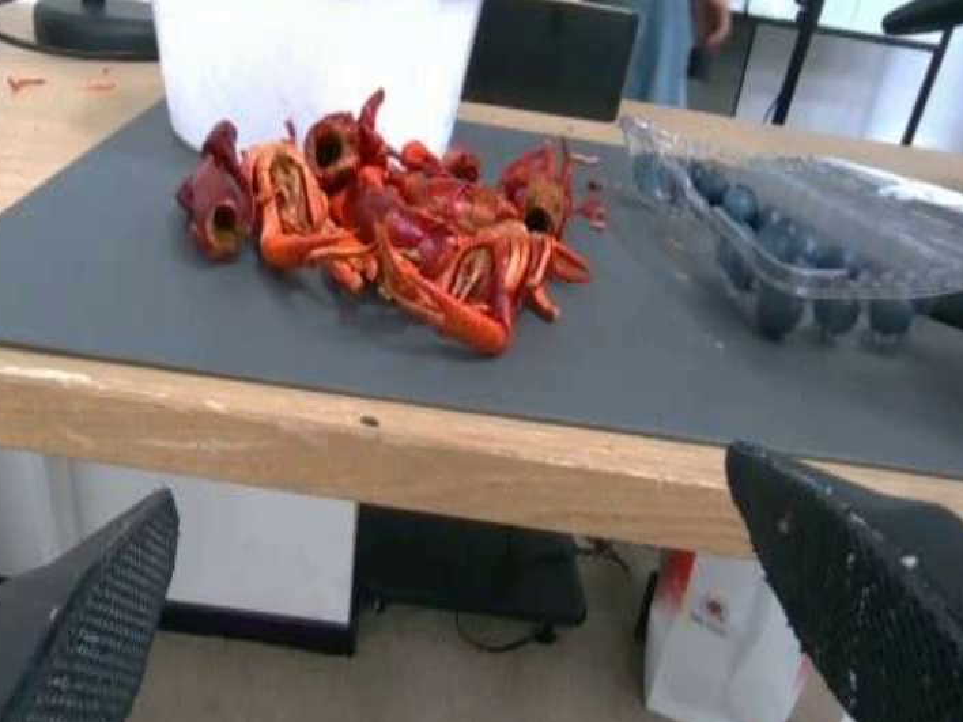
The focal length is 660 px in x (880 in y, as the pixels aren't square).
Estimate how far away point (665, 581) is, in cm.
115.3
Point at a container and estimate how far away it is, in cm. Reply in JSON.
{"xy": [282, 31], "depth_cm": 34.8}
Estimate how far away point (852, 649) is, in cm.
8.7
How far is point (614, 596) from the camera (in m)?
1.372
